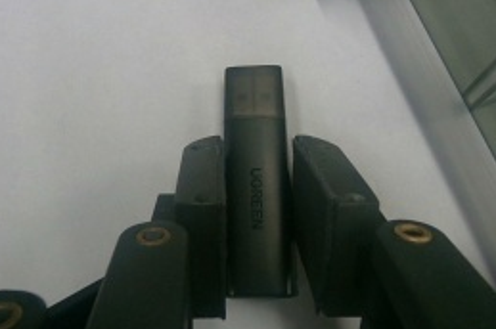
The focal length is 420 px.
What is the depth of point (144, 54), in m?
0.126
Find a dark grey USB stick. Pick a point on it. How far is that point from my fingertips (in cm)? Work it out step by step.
Where the fingertips would meet: pixel (262, 205), depth ~ 11.2 cm
Dark grey USB stick: pixel (257, 115), depth ~ 9.9 cm
Forward = object depth - fingertip depth = 9.9 - 11.2 = -1.3 cm
Right of the fingertips ~ -0.2 cm
Down from the fingertips ~ -2.2 cm
Total distance = sqrt(forward**2 + right**2 + down**2) = sqrt((-1.3)**2 + (-0.2)**2 + (-2.2)**2) = 2.6 cm
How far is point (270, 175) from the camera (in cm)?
9.4
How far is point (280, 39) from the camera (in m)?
0.123
